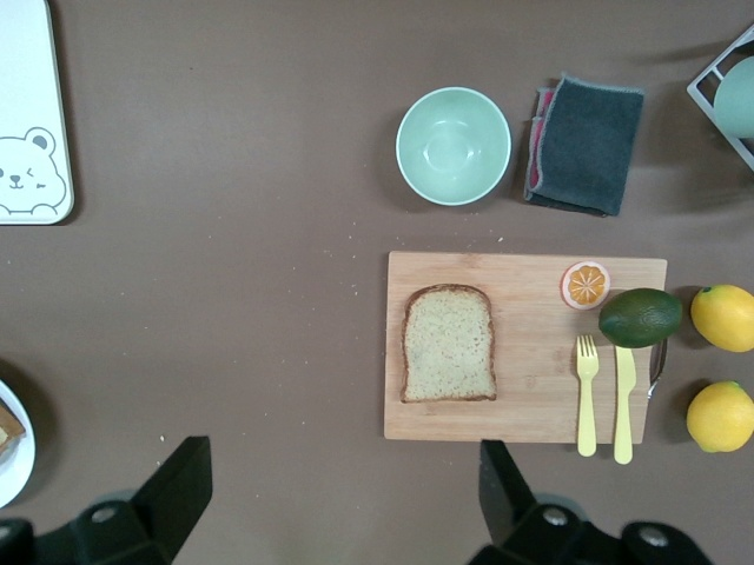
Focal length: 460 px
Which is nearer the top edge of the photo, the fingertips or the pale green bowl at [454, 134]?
The pale green bowl at [454, 134] is nearer the top of the photo than the fingertips.
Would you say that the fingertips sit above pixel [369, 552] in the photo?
Yes.
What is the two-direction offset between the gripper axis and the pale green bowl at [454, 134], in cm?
Go 9.7cm to the right and 18.5cm up.
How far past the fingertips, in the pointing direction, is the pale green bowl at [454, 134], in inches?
14.4in from the fingertips.
